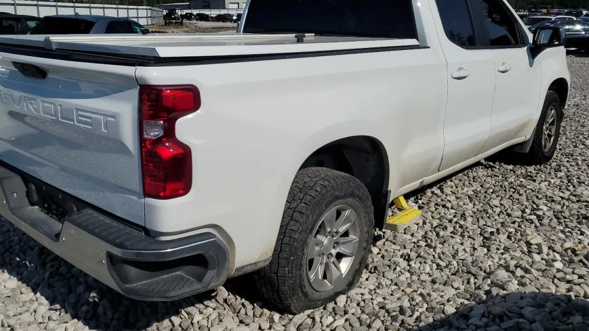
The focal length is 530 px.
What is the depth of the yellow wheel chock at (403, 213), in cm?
392.9
